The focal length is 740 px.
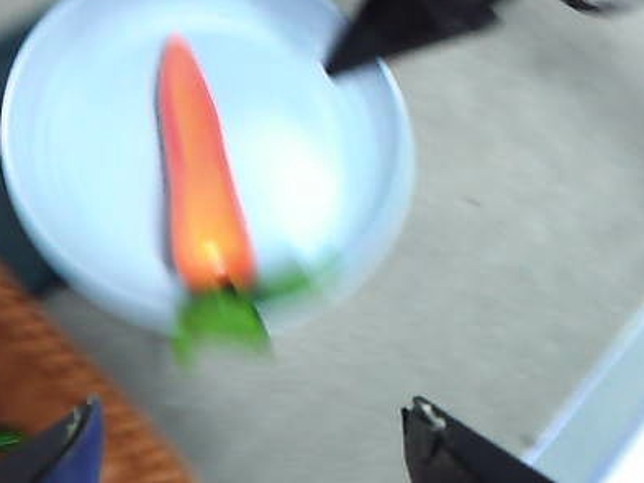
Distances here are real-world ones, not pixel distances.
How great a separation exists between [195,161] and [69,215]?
71 mm

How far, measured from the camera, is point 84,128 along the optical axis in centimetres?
39.8

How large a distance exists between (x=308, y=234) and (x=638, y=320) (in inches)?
9.12

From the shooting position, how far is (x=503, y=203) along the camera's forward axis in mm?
520

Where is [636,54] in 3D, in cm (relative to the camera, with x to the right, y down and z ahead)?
(24.8, -14.8, 62.5)

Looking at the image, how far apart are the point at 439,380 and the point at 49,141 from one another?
0.259 meters

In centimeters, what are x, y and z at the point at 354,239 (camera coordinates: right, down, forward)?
(1.9, -0.1, 43.2)

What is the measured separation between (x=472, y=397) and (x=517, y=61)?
279 mm

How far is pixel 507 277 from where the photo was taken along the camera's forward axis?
1.612 feet

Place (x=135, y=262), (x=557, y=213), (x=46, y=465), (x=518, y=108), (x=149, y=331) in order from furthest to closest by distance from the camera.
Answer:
(x=518, y=108)
(x=557, y=213)
(x=149, y=331)
(x=135, y=262)
(x=46, y=465)

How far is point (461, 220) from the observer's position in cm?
50.4

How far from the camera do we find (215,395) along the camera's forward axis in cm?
40.3

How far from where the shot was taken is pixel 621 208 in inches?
21.38

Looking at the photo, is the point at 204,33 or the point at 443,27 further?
the point at 204,33

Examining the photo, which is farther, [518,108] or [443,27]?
[518,108]

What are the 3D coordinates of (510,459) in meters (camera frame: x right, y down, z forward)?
(0.027, 0.031, 0.107)

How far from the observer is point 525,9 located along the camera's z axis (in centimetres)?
62.2

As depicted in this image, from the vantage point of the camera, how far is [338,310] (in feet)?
1.463

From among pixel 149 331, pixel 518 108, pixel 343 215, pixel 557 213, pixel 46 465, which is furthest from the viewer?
pixel 518 108

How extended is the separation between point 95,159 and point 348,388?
19.0 centimetres

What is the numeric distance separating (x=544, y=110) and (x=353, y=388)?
274 millimetres

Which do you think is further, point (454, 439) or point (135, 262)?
point (135, 262)

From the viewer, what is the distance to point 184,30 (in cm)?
43.8
